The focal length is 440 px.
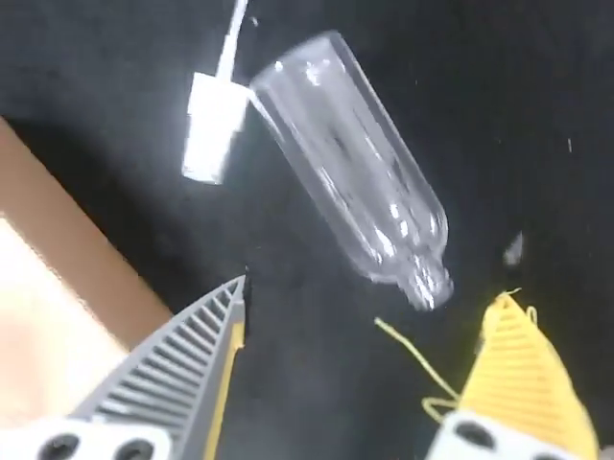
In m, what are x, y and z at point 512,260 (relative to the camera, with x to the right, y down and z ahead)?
(0.097, 0.016, 0.196)

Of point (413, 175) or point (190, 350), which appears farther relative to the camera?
point (413, 175)

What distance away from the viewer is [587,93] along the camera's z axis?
0.18 m

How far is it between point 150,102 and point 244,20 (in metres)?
0.06

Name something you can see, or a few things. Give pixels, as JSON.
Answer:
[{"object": "clear plastic bottle", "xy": [349, 169]}]

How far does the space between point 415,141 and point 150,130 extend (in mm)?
122

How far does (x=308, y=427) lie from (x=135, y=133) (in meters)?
0.17

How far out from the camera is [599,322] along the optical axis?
0.20 metres

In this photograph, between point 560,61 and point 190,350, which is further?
point 560,61

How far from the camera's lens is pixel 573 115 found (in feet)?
0.61

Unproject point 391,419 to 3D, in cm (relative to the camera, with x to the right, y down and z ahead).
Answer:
(4.7, 9.5, 21.3)

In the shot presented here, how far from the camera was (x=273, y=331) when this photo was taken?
0.21m

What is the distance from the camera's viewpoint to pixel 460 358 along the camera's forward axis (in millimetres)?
205

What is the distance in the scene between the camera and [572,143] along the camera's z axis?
187 mm

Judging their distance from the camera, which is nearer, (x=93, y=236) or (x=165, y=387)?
(x=165, y=387)

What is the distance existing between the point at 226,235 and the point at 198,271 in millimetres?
23

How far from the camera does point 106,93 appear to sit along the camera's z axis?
20.4 cm

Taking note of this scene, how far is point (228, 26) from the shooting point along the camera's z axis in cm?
19.5
